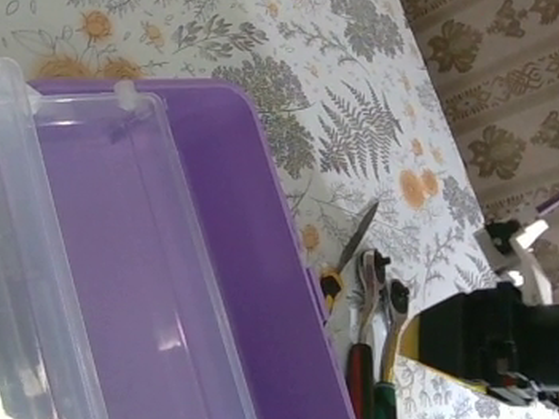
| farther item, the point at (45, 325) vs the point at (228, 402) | The point at (228, 402). |
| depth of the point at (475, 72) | 74.3 cm. |
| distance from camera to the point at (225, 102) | 36.3 cm. |
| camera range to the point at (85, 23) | 38.5 cm. |
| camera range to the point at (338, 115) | 56.3 cm. |
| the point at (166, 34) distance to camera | 43.4 cm. |
